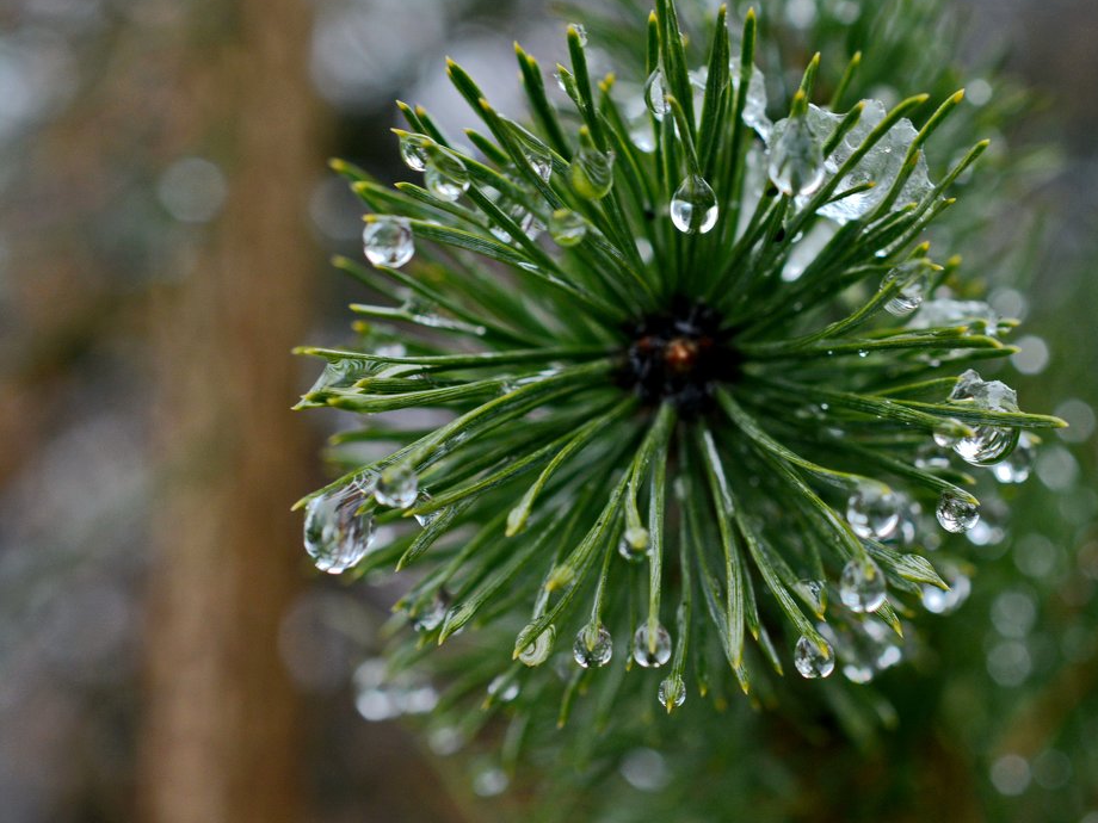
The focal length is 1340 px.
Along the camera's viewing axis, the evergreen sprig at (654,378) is 10.6 centimeters out.
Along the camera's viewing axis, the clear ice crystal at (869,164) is 9.9 centimeters out.
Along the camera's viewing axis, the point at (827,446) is 10.7 centimeters out.
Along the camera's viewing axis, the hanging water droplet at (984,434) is 9.5 centimeters out.
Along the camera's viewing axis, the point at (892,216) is 9.8 centimeters out.
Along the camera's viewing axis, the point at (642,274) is 10.2 centimeters out.
